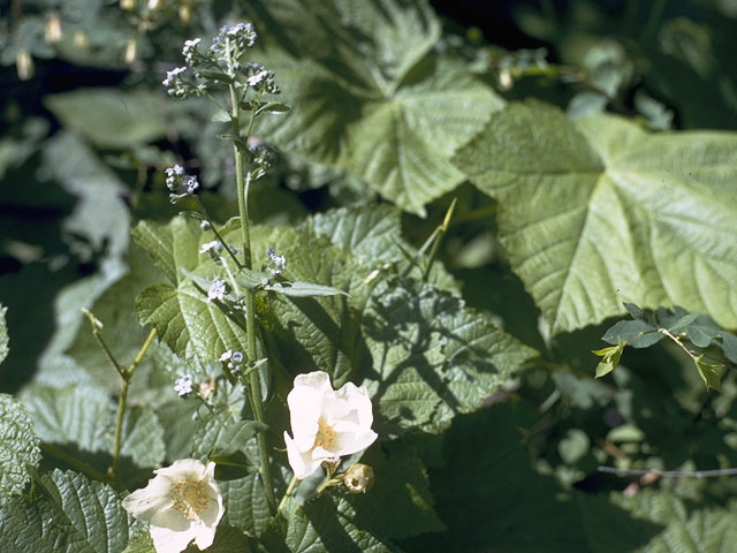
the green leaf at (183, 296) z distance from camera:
0.552 meters
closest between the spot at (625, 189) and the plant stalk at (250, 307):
the plant stalk at (250, 307)
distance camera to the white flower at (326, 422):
0.495 meters
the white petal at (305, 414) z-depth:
0.485 meters
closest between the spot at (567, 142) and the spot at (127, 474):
the spot at (127, 474)
